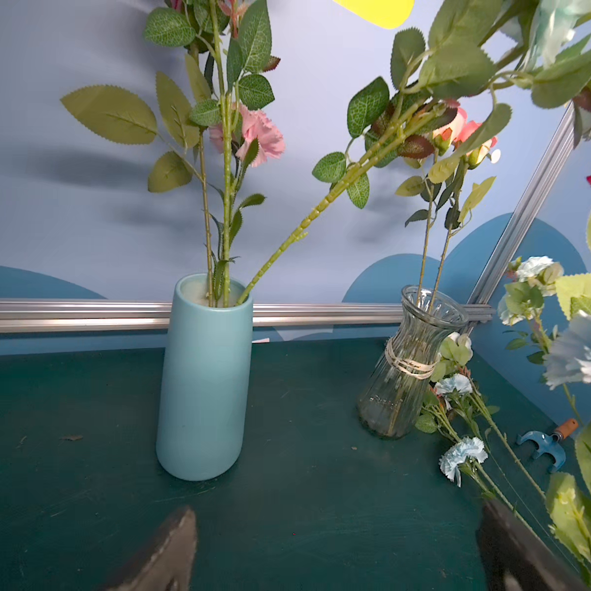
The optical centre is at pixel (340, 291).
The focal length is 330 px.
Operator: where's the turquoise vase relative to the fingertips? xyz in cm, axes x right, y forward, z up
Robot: [-12.0, 20.9, 0.8]
